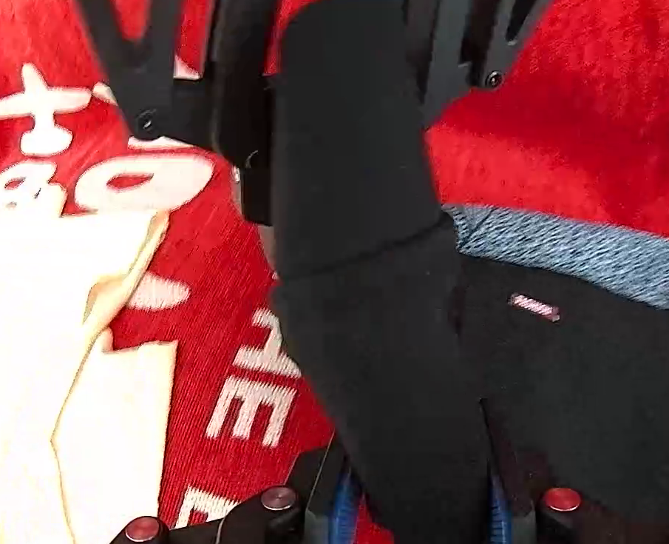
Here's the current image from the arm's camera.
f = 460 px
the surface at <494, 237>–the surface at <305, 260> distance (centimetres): 13.0
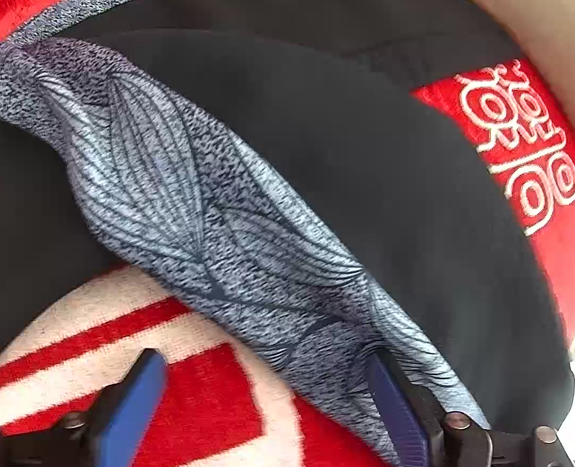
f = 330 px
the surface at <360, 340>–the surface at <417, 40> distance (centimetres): 20.5
